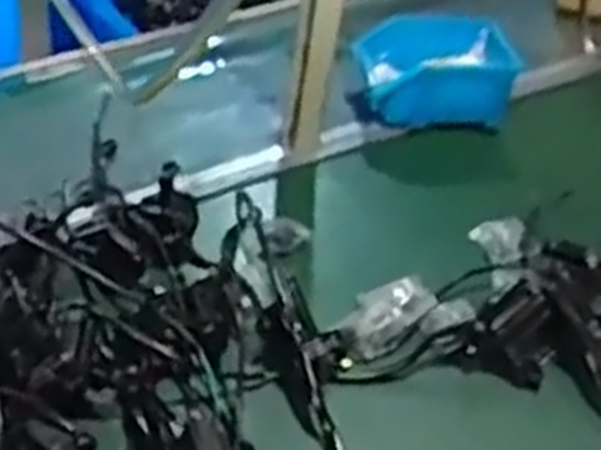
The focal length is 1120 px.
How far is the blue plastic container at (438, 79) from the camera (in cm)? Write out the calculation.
Endpoints: (355, 62), (523, 62)
Physical size ≈ 20.4 cm
Size in the image = 523 − 355 = 168 px
Distance = focal length × physical size ÷ size in the image = 1120 × 20.4 ÷ 168 = 136.0 cm
